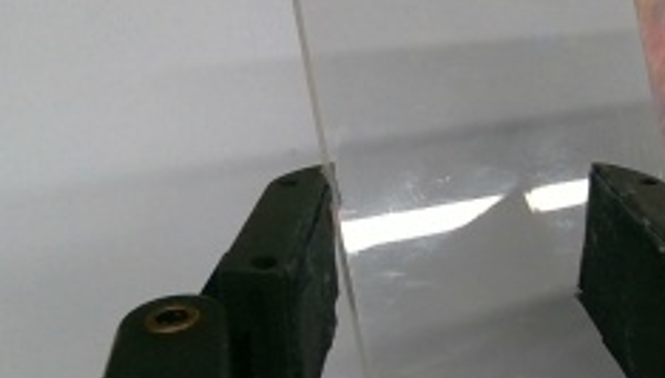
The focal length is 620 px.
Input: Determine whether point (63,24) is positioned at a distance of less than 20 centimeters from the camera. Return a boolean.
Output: false
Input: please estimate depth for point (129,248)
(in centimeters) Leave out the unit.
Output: 21.8
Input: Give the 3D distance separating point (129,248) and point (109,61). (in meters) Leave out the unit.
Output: 0.078
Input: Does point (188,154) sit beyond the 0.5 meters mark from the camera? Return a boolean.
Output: false
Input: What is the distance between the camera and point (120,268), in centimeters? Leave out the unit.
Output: 21.4
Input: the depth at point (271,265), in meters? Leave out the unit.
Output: 0.083
